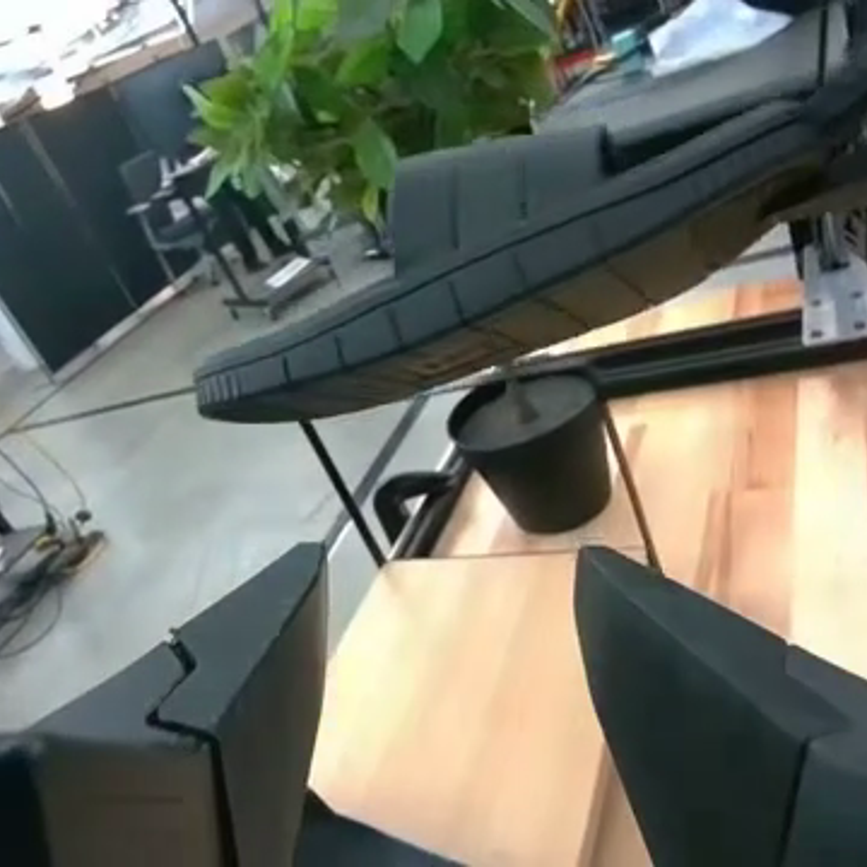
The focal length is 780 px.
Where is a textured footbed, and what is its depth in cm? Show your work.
Location: (550, 249)
Edges: (467, 152), (538, 347)
Size in pixels = √((538 - 467)² + (347 - 152)²) = 208 px
Physical size ≈ 7.0 cm
Depth = focal length · physical size / size in pixels = 780 · 7.0 / 208 = 26.2 cm
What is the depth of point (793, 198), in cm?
23.7
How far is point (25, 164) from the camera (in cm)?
475.7
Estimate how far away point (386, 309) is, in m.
0.274
